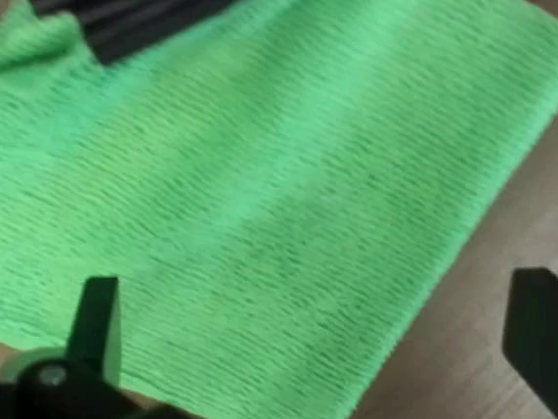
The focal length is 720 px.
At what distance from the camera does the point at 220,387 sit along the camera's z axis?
9.24 inches

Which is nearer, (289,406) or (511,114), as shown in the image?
(511,114)

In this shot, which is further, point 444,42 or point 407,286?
point 407,286

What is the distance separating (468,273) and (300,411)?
7.0cm

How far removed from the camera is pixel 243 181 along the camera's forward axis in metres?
0.212

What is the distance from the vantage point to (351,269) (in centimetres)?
22.7

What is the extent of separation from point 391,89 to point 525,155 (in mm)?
46

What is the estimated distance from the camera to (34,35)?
0.182 meters

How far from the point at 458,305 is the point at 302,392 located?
5.8 cm

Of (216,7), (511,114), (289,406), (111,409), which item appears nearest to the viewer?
(111,409)

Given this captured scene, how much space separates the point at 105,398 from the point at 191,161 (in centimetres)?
11.2

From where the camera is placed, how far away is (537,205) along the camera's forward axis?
0.744 ft

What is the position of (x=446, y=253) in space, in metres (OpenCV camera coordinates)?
(0.051, 0.013, 0.228)

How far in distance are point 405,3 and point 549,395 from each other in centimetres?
10.4

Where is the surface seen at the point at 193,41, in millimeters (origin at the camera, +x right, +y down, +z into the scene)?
(-24, -46, 194)

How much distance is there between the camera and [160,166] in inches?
8.19

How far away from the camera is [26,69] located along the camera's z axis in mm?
188

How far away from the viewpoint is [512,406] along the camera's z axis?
256 millimetres

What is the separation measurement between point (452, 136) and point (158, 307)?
0.103 m

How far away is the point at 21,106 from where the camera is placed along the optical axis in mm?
193

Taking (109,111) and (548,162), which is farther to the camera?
(548,162)

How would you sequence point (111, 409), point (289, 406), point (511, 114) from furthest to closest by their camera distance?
1. point (289, 406)
2. point (511, 114)
3. point (111, 409)

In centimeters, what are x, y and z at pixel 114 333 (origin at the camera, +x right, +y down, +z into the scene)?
(-3.1, 2.4, 13.4)
